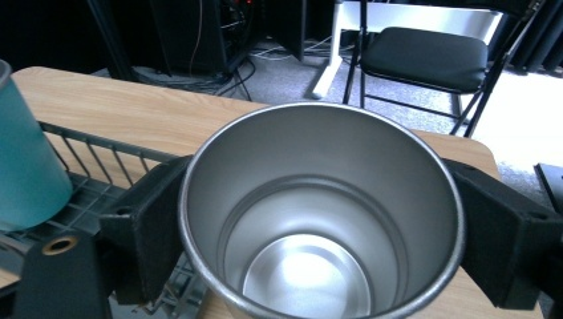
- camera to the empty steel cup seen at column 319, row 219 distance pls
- approx. 12.7 cm
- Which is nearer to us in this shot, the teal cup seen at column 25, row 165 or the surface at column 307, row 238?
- the surface at column 307, row 238
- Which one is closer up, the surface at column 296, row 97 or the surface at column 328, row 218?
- the surface at column 328, row 218
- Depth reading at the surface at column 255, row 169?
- approx. 11.0 cm
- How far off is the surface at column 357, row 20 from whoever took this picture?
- approx. 157.9 cm
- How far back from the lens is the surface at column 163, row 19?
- approx. 147.8 cm
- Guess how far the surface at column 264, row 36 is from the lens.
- approx. 210.3 cm
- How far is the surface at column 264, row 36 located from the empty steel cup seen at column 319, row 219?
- approx. 218.5 cm
